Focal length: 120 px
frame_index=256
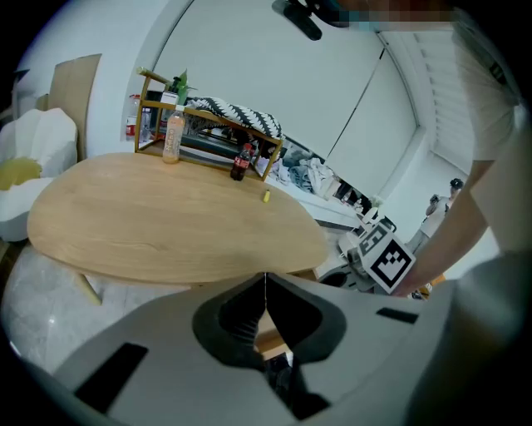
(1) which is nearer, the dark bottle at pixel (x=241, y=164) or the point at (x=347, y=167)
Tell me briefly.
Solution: The dark bottle at pixel (x=241, y=164), it seems.
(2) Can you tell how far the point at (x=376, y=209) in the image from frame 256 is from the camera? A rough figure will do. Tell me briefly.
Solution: About 109 cm from the camera.
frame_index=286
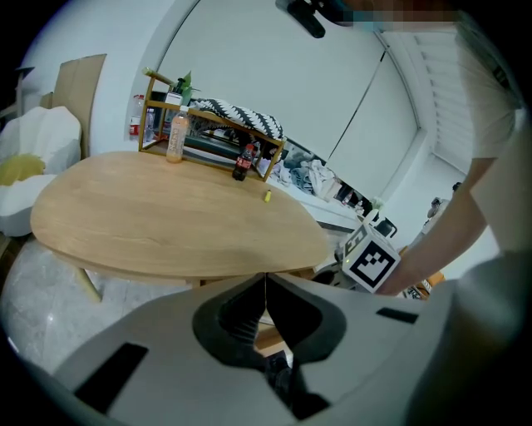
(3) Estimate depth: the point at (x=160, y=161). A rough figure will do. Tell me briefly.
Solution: I'd say 39 cm.
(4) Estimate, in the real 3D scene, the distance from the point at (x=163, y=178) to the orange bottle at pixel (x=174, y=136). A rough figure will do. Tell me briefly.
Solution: It comes to 18 cm.
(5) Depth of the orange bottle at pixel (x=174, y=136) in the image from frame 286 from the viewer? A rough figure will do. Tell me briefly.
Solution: 36 cm.
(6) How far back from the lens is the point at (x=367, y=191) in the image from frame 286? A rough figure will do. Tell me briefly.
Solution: I'd say 183 cm.
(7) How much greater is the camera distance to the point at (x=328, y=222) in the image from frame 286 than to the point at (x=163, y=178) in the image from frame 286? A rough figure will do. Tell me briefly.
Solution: Estimated 133 cm.
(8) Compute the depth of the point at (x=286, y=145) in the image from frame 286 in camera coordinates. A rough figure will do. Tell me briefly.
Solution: The depth is 126 cm.
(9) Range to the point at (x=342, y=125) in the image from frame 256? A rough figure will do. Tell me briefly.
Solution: It's 104 cm away.
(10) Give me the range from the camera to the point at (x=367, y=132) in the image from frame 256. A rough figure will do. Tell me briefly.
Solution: 114 cm from the camera.
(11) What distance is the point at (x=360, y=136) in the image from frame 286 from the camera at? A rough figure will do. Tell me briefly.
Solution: Maybe 116 cm.
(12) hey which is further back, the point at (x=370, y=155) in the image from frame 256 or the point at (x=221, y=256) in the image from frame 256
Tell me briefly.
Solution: The point at (x=370, y=155) in the image from frame 256 is further away.
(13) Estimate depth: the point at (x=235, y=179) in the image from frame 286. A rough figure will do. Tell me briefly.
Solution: It's roughly 55 cm from the lens.
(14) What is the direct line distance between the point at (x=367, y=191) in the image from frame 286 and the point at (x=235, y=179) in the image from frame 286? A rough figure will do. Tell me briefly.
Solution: Roughly 228 cm in a straight line.
